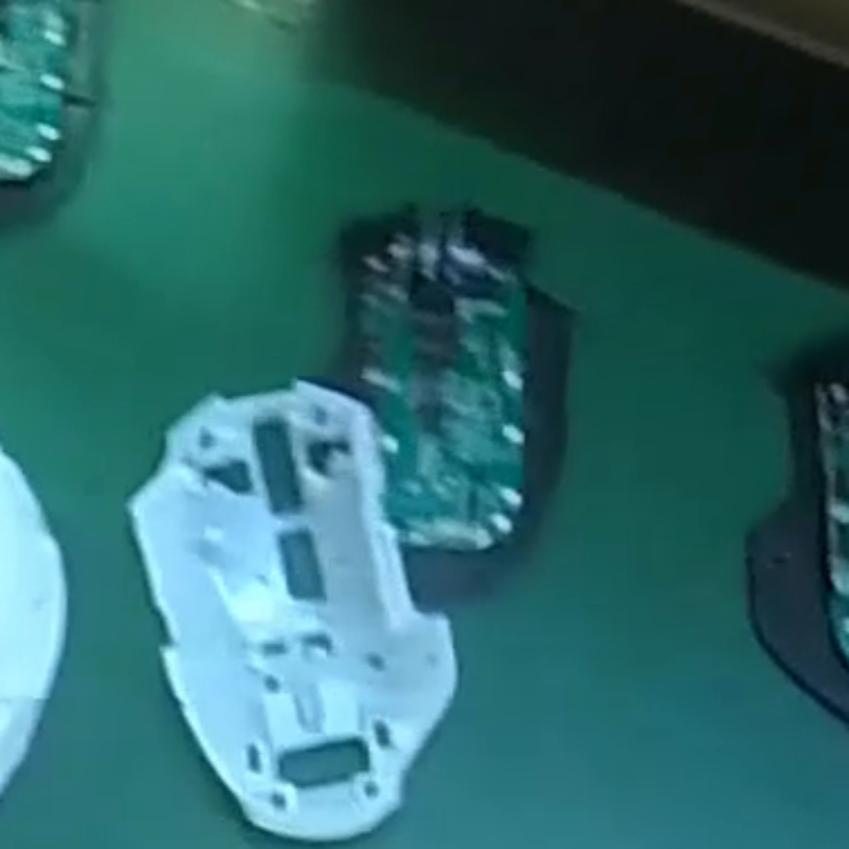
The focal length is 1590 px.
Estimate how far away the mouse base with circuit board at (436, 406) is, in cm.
45.1
